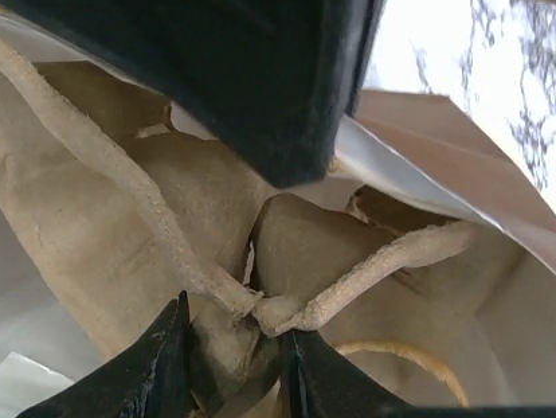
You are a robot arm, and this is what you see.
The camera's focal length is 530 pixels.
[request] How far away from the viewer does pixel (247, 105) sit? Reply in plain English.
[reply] Pixel (247, 105) lies at roughly 0.083 meters from the camera.
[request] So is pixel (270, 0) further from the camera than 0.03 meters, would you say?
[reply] yes
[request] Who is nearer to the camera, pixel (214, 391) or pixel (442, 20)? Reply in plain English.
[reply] Of pixel (214, 391) and pixel (442, 20), the shallower in depth is pixel (214, 391).
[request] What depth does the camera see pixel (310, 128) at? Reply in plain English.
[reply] The range from the camera to pixel (310, 128) is 0.083 meters.
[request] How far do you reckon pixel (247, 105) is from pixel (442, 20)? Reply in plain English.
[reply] The 3D distance between pixel (247, 105) and pixel (442, 20) comes to 0.381 meters.
